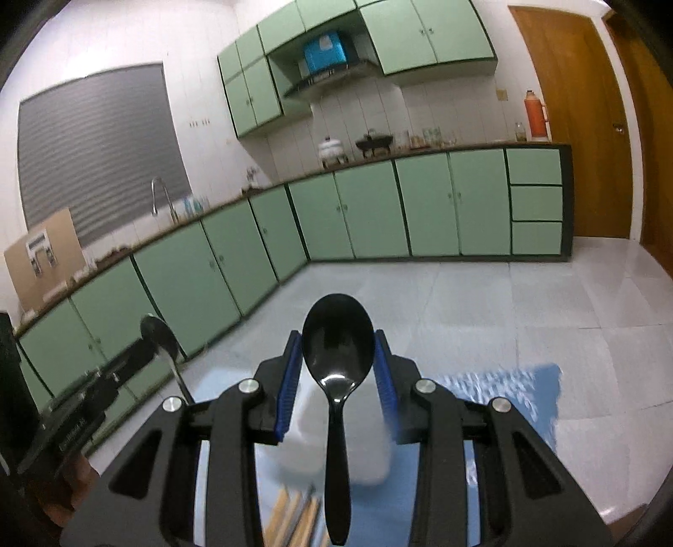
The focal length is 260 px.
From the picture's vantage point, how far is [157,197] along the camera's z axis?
159.5 centimetres

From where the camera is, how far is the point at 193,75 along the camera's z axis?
63.62 inches

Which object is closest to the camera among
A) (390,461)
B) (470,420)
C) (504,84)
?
(470,420)

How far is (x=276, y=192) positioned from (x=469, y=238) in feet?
4.92

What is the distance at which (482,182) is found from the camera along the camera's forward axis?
1.33 meters

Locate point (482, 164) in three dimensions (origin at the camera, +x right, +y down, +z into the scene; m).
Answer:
(0.874, -0.666, 1.274)

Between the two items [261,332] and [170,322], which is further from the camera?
[261,332]

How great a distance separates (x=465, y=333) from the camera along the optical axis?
1069 millimetres

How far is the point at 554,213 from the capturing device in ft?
3.75

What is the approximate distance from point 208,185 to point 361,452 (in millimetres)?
2329

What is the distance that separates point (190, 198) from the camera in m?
1.85

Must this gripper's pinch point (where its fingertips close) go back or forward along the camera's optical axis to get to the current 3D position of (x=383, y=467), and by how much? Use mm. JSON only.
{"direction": "forward", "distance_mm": 93}

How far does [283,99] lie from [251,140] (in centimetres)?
69.7

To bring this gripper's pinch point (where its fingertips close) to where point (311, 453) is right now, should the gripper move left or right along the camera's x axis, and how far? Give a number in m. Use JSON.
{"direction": "left", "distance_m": 0.032}

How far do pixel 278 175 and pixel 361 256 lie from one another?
56.69 inches

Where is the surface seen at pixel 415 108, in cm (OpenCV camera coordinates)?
(64.0, -136.1, 172.1)

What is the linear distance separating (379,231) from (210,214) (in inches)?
46.75

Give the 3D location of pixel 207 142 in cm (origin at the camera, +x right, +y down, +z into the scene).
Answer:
(-118.5, -121.0, 191.7)

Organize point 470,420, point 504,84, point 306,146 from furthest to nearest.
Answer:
point 306,146 > point 504,84 > point 470,420

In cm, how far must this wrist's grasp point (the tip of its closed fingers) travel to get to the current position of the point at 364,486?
22.4

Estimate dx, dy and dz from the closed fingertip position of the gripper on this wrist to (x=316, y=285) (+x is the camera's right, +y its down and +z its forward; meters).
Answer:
(-0.158, 0.036, 1.817)

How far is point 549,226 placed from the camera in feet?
3.93

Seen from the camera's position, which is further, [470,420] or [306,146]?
[306,146]

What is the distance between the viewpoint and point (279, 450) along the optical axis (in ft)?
0.92

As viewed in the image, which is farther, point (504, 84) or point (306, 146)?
point (306, 146)

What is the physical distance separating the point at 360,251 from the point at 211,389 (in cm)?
173.2

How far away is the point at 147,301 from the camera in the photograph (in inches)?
45.00
